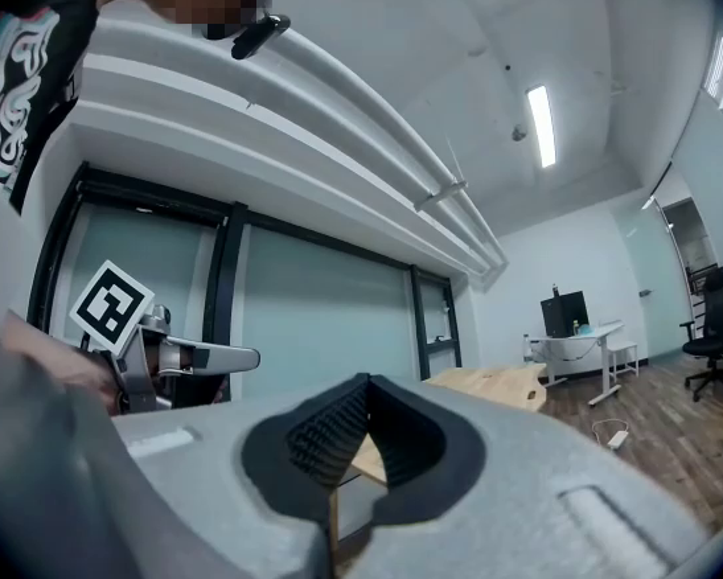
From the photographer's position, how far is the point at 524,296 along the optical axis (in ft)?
8.958

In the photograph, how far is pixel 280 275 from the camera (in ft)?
3.863

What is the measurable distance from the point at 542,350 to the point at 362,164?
3.322 metres

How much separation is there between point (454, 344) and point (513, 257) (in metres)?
1.914

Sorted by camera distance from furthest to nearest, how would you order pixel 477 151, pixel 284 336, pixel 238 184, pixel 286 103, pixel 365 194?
pixel 477 151 > pixel 365 194 > pixel 284 336 > pixel 238 184 > pixel 286 103

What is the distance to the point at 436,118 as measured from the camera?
1770 millimetres

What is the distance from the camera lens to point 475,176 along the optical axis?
2.676m

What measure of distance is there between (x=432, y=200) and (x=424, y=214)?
392 mm

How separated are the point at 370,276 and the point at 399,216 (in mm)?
571

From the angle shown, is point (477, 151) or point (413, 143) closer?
point (413, 143)

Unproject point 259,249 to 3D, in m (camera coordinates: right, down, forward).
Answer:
(-0.611, -0.236, 1.112)

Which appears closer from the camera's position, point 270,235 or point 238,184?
point 238,184

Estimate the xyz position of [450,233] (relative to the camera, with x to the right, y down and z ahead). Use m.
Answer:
(0.998, -0.627, 2.081)

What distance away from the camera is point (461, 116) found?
1740mm

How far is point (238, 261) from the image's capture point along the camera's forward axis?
1.018 meters

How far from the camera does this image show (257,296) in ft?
3.473

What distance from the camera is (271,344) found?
1.060m

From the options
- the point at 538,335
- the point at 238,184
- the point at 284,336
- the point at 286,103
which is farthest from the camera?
the point at 538,335

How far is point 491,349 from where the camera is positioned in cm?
300.4

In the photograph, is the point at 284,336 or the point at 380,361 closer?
the point at 284,336

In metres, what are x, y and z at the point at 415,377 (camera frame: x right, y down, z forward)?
(0.529, 0.873, 1.863)

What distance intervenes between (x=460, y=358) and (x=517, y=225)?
2543 millimetres

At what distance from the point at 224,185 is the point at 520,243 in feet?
13.060
